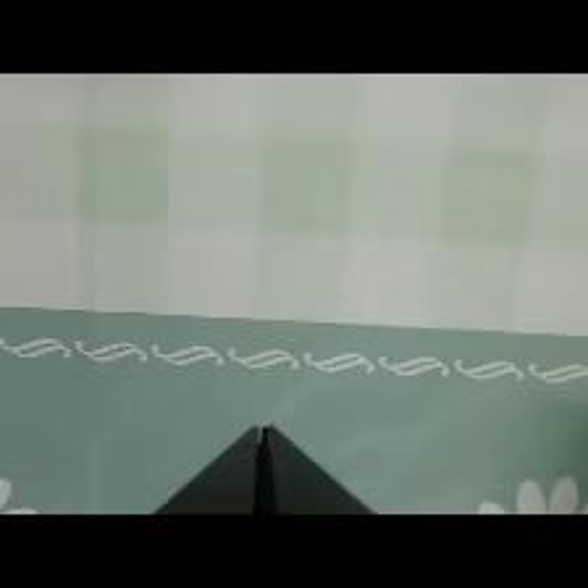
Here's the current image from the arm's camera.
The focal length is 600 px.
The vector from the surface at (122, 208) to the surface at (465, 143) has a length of 6 inches.
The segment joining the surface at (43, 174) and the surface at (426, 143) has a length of 7 inches.
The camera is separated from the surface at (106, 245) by 11 inches.
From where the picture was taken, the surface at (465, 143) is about 11 inches away.
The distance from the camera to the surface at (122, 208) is 11 inches.
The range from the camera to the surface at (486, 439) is 12 inches.
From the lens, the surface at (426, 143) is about 11 inches away.
